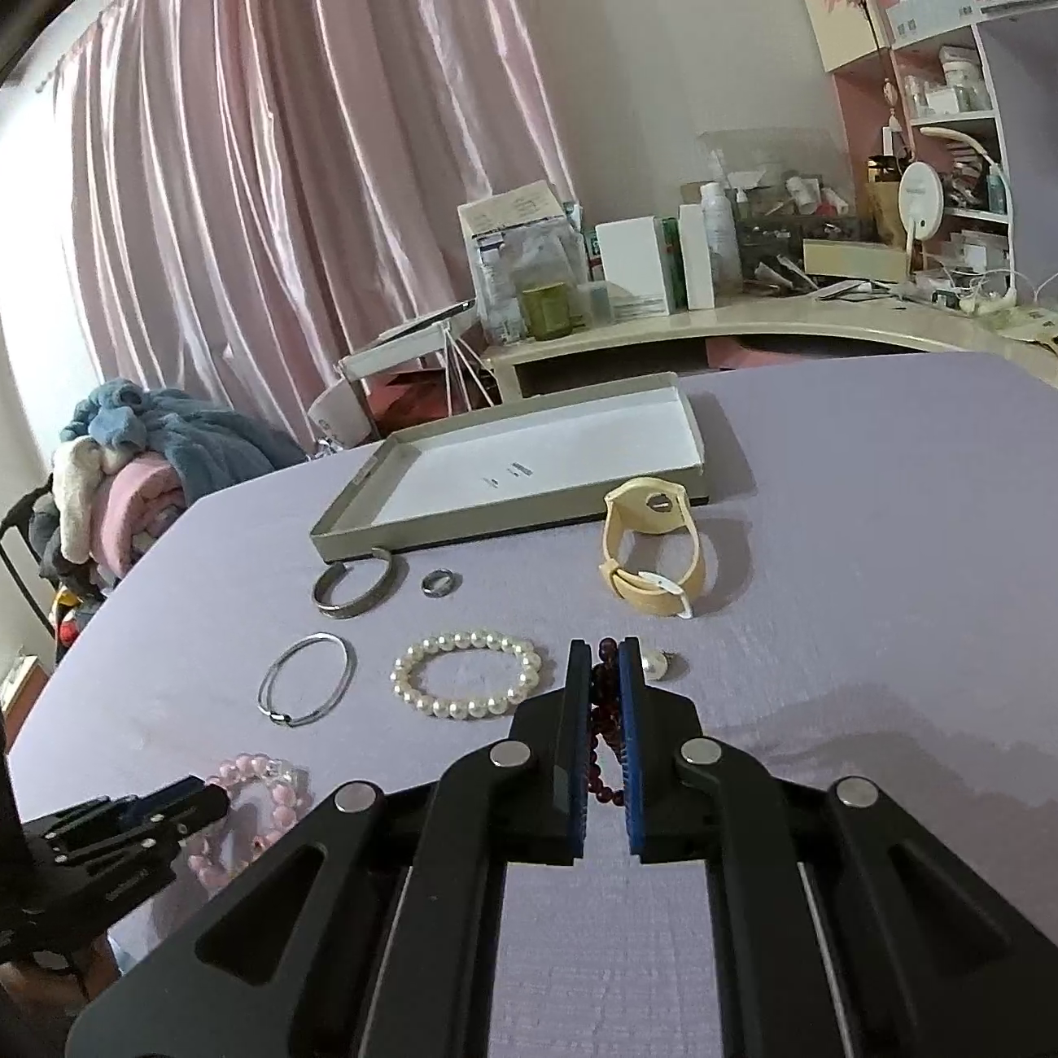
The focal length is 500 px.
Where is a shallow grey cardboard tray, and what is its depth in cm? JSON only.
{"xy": [336, 538], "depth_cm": 33.8}
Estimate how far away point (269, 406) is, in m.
1.159
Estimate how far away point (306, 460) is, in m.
1.237
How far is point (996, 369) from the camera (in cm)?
41.9
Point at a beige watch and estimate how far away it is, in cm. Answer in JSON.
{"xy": [644, 504], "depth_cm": 28.3}
